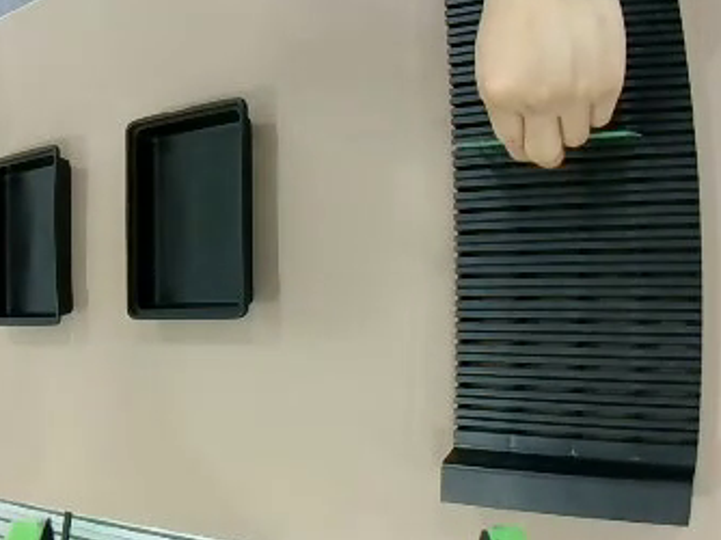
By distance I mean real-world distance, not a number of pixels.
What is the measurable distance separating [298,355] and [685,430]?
0.32 metres

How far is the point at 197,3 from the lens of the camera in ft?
2.34

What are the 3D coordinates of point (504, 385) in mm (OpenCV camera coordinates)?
(104, 81, 545)

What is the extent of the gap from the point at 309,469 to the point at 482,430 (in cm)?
16.9

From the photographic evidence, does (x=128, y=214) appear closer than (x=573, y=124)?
No

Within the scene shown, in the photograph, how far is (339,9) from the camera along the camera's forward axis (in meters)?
0.64

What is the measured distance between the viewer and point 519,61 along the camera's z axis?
1.395ft

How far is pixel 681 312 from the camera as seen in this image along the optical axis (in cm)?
49.1

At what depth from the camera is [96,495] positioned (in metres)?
0.76

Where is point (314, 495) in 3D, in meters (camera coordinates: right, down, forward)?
(-0.037, 0.192, 0.638)

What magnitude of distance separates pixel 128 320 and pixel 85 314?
0.212 ft

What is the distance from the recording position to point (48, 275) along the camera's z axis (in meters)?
0.80

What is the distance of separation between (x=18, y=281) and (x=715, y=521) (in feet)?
2.44

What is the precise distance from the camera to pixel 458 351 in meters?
0.56

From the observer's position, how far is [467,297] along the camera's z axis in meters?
0.56

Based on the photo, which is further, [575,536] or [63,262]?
[63,262]

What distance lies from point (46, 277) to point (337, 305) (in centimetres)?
36.1

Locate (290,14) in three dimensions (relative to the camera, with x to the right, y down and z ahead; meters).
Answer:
(-0.058, -0.229, 0.665)

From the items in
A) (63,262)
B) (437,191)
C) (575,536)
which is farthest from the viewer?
(63,262)

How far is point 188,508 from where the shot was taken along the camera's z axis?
2.295ft

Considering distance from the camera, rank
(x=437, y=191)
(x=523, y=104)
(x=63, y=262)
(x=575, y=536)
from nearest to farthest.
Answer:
(x=523, y=104) < (x=575, y=536) < (x=437, y=191) < (x=63, y=262)

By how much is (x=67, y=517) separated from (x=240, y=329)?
1.569 feet

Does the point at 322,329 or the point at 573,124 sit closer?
the point at 573,124
